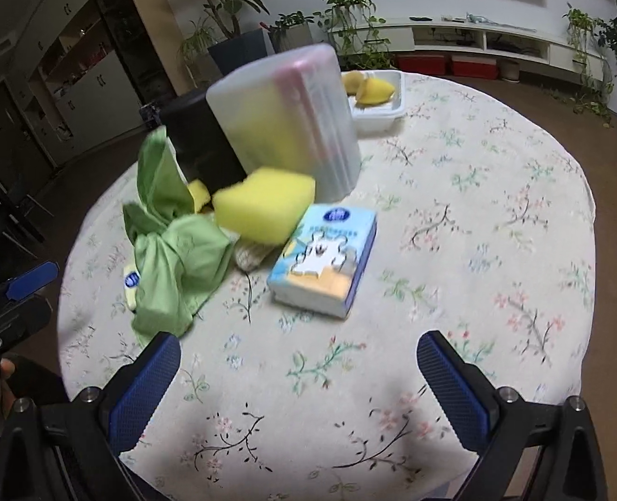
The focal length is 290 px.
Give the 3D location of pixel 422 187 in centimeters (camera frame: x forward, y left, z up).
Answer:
(23.8, -10.2, 5.6)

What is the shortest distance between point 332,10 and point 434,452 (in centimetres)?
209.4

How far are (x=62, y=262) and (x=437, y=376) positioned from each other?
1.994 m

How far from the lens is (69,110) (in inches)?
94.18

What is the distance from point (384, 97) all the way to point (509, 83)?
1849mm

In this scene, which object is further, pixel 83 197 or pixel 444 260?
pixel 83 197

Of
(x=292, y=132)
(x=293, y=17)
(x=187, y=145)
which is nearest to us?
(x=292, y=132)

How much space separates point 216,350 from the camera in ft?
0.600

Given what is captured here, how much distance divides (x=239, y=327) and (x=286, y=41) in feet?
6.325

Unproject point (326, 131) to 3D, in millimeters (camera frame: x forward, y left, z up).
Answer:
(209, -14, 92)

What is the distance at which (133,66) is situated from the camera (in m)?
1.900

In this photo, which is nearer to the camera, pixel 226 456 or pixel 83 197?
pixel 226 456

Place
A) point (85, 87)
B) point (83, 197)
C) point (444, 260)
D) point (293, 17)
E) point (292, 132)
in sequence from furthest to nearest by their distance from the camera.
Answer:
point (85, 87)
point (83, 197)
point (293, 17)
point (292, 132)
point (444, 260)

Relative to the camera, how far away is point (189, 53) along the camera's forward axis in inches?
72.36

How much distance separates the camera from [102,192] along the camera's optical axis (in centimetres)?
177.2

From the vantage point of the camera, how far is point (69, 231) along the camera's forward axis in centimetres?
156.3

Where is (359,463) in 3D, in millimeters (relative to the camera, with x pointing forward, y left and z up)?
(117, -27, -110)

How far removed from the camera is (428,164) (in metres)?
0.258

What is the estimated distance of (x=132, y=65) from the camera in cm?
189.1

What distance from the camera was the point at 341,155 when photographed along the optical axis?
22.9 centimetres

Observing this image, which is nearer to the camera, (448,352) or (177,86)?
(448,352)

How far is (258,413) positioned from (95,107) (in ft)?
12.018

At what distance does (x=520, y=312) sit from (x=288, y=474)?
16.8cm
